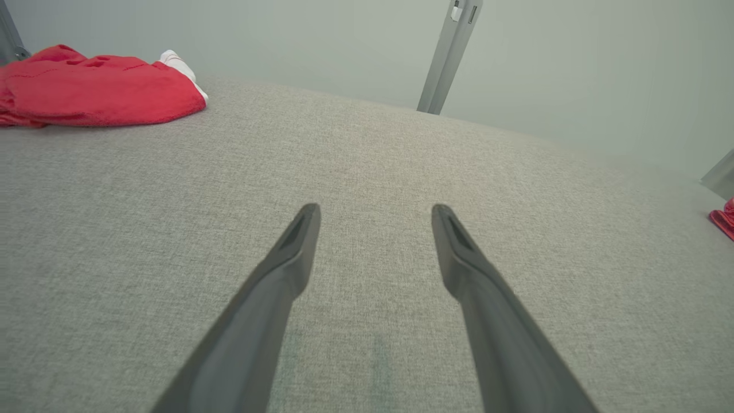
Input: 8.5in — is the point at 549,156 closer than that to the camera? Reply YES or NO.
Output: NO
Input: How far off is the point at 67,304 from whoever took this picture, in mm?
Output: ~134mm
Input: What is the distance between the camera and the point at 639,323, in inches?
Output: ~7.6in
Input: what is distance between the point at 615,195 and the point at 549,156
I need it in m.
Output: ~0.089m
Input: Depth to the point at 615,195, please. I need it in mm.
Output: ~325mm
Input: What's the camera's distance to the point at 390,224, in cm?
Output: ~21.3cm
